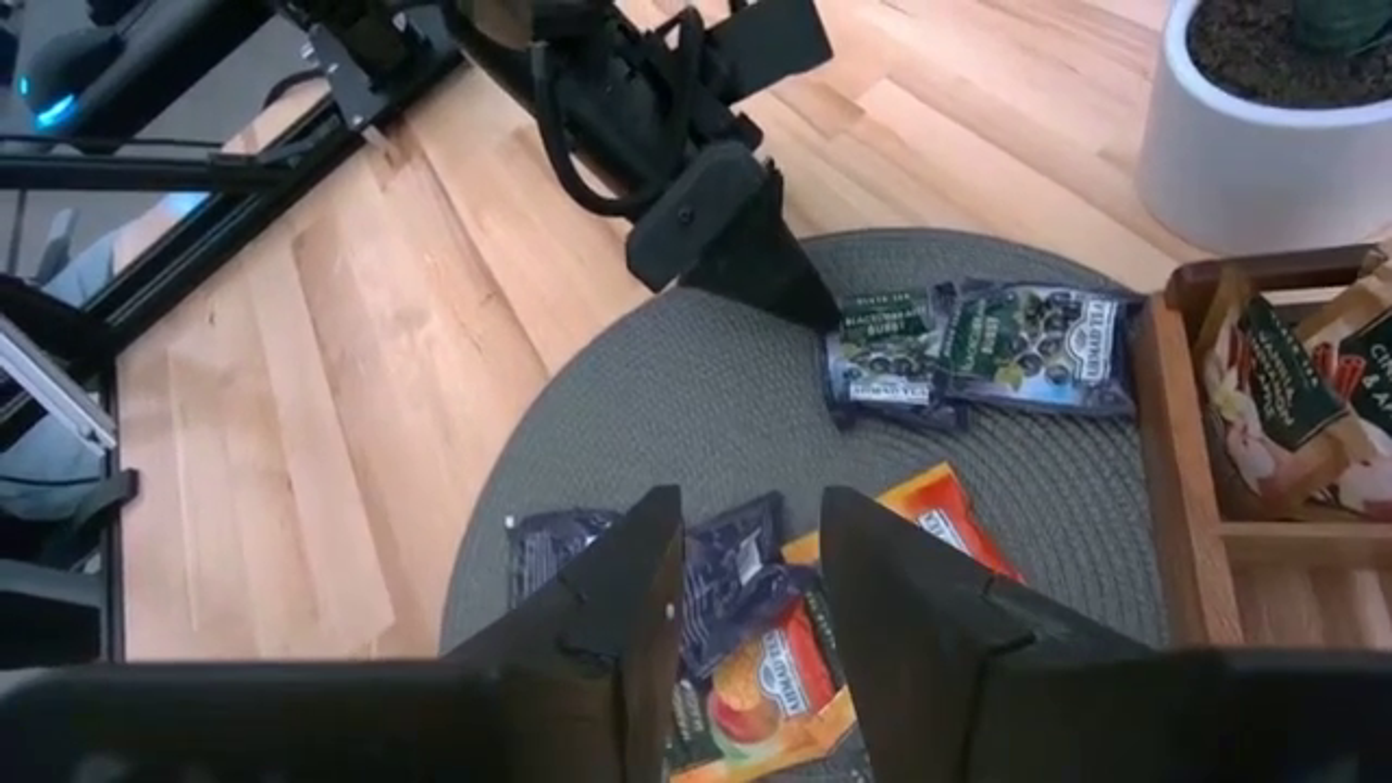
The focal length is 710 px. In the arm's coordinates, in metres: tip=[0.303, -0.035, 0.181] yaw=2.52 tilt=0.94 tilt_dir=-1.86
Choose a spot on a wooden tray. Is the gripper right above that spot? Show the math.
Wooden tray: at (1273, 583)
Going straight down, the gripper lands at: (929, 671)
Gap right in the image ≈ 0.112 m
Gap up in the image ≈ 0.020 m
Image right, in the arm's axes = (cos(yaw), sin(yaw)) = (cos(2.52), sin(2.52)) = (-0.813, 0.582)
Image up, in the arm's axes = (-sin(yaw), cos(yaw)) = (-0.582, -0.813)
Move = gap right × image right + gap up × image up = 0.112 × (-0.813, 0.582) + 0.020 × (-0.582, -0.813) = (-0.103, 0.049) m
Target = tip + move = (0.303, -0.035) + (-0.103, 0.049) = (0.200, 0.014) m
Distance to move = √((-0.103)² + 0.049²) = 0.114 m
Lined up (within 0.02 m)? 0.114 ≥ 0.02, so no
